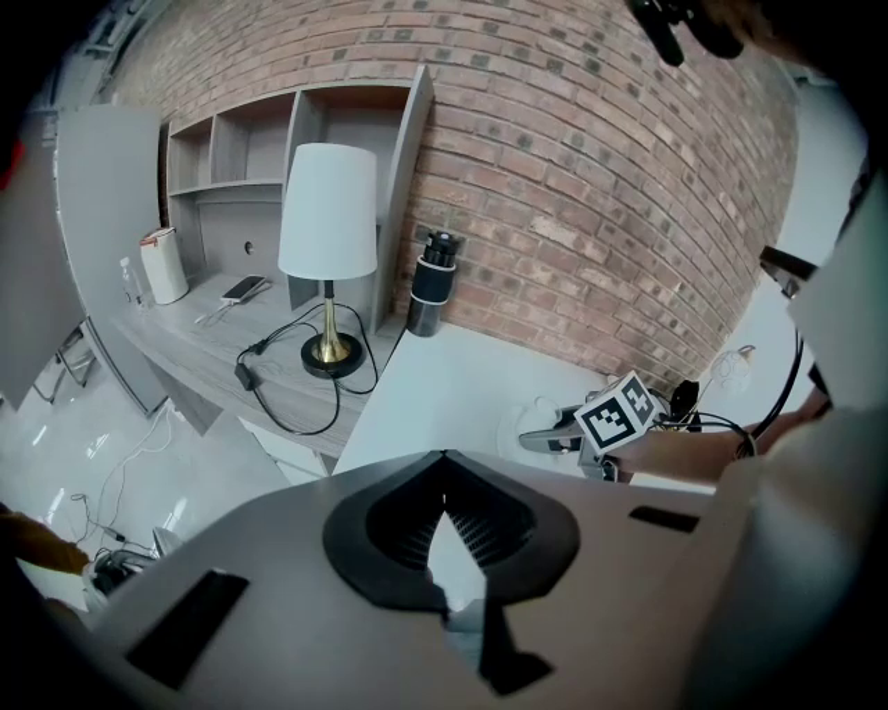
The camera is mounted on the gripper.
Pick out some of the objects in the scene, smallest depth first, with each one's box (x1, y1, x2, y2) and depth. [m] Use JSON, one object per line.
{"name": "white table lamp", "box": [279, 143, 377, 377], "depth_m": 0.229}
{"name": "black water bottle", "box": [407, 232, 459, 337], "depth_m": 0.426}

